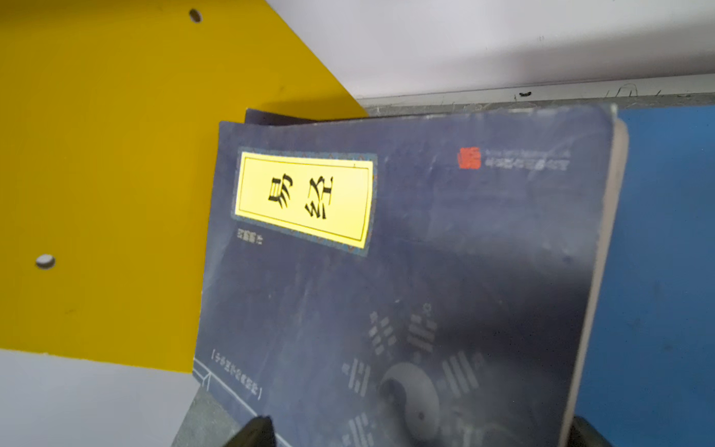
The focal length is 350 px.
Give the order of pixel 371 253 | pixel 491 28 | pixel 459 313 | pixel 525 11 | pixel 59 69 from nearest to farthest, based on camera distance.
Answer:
pixel 459 313 < pixel 371 253 < pixel 59 69 < pixel 525 11 < pixel 491 28

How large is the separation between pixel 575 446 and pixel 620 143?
69 millimetres

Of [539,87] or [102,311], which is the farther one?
[539,87]

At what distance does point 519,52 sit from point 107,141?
1.231 feet

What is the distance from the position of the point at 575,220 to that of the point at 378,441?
3.51 inches

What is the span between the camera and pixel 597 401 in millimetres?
117

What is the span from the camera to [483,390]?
8.7 centimetres

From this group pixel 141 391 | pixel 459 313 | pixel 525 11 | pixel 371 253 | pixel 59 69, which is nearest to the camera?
pixel 459 313

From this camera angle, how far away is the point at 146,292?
0.639ft

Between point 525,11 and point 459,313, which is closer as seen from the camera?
point 459,313

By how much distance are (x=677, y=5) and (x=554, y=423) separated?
348 mm

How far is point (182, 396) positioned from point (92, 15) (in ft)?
1.738

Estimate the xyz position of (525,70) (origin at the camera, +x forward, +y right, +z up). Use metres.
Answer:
(0.383, 0.197, 0.166)

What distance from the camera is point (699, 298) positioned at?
0.108m

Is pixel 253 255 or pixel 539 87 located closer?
pixel 253 255

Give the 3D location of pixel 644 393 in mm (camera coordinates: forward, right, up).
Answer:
(108, 104, -58)

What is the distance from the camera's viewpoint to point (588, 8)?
11.44 inches

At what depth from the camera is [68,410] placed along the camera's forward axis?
0.498m

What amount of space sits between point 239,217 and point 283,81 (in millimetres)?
93

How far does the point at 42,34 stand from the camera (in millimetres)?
164

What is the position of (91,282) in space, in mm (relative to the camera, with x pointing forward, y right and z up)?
(181, -119, -26)

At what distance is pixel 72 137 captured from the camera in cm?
17.3

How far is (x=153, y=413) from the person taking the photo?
0.549 m
